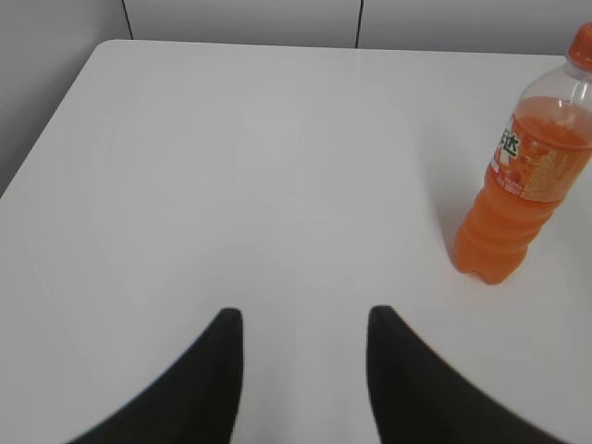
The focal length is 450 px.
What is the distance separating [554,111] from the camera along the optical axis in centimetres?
30.5

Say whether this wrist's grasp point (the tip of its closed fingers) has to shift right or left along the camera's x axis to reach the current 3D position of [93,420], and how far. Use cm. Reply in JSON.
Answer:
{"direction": "left", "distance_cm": 14.8}

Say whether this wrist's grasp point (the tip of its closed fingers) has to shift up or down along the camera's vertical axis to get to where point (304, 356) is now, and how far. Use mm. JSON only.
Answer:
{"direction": "down", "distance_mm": 84}

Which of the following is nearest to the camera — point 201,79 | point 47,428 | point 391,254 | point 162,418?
point 162,418

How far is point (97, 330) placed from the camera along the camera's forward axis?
14.86 inches

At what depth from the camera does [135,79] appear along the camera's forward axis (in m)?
0.642

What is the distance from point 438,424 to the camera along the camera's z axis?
0.070m

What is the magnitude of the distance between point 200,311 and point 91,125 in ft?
1.022

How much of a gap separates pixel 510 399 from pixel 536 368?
0.037 meters

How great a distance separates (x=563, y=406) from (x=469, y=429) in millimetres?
342

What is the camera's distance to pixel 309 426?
1.078ft

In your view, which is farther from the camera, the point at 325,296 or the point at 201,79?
the point at 201,79

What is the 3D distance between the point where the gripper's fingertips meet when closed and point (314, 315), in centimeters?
27.6

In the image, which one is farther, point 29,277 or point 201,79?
point 201,79

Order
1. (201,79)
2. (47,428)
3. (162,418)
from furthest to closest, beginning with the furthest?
(201,79)
(47,428)
(162,418)

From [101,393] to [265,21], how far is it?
0.604 metres

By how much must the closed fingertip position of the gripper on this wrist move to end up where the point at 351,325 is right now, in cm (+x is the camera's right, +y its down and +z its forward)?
(4.4, 6.4, 26.4)

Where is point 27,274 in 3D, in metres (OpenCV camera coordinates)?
(-0.243, 0.061, 0.415)

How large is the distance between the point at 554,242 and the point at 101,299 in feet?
1.402

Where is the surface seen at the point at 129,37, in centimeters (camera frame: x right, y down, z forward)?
(-28.4, -29.0, 78.6)

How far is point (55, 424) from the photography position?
327mm

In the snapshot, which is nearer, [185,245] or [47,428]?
[47,428]

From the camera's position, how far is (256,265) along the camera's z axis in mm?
424

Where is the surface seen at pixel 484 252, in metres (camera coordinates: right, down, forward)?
(0.163, 0.040, 0.397)

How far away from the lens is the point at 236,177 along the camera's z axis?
507 millimetres

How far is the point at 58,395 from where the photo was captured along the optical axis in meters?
0.341

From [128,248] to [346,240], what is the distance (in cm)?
21.0
